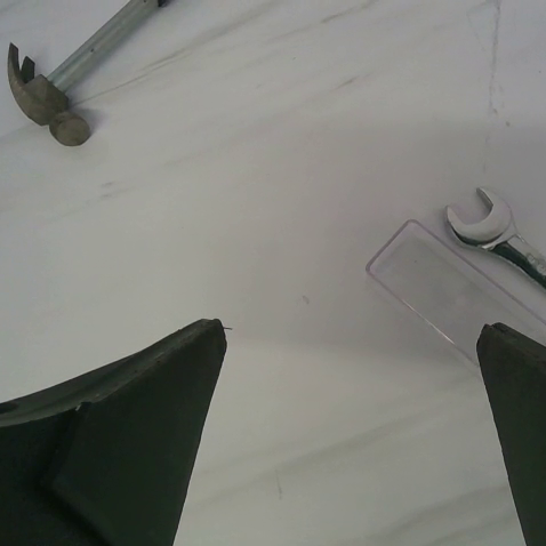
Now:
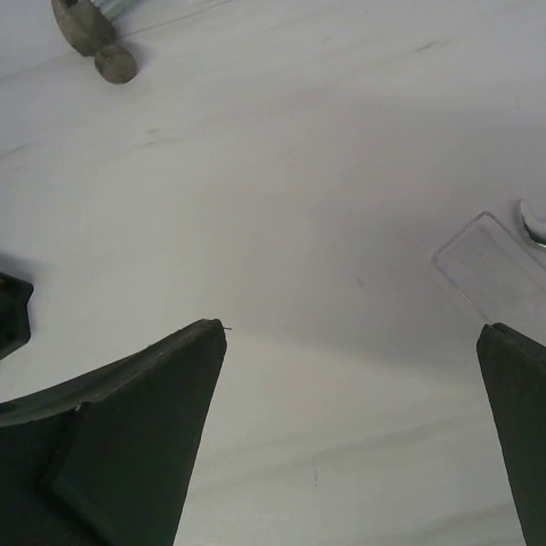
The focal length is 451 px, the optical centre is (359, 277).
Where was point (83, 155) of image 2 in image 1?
[44, 213]
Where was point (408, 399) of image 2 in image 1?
[359, 403]
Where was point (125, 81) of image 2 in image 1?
[79, 143]
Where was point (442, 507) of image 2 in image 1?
[402, 505]
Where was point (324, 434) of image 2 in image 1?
[283, 447]
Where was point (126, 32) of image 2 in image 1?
[78, 100]
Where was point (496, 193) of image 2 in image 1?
[423, 203]
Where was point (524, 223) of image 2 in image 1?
[452, 227]
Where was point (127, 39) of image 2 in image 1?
[79, 106]
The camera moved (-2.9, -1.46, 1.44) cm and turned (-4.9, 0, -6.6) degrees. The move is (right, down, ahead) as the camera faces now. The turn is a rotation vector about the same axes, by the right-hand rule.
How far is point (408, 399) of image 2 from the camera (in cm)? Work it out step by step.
Same point in image 1: (359, 403)
Lens distortion: small
Without the rotation = (359, 403) rotated by (4.9, 0, 6.6) degrees = (347, 362)
Shift in x = 347 - 408 = -61 px
Pixels from centre = 347 - 359 = -12 px
Depth = (focal length × move right - pixels from centre × move ahead) / shift = (451 × (-2.9) - (-12) × 1.44) / (-61) = (-1307.9 - (-17.28)) / (-61) = -1290.62 / (-61) = 21.2 cm
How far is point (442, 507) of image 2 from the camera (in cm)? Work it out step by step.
Same point in image 1: (402, 505)
Lens distortion: small
Without the rotation = (402, 505) rotated by (4.9, 0, 6.6) degrees = (377, 462)
Shift in x = 377 - 442 = -65 px
Pixels from centre = 377 - 359 = 18 px
Depth = (focal length × move right - pixels from centre × move ahead) / shift = (451 × (-2.9) - 18 × 1.44) / (-65) = (-1307.9 - 25.92) / (-65) = -1333.82 / (-65) = 20.5 cm
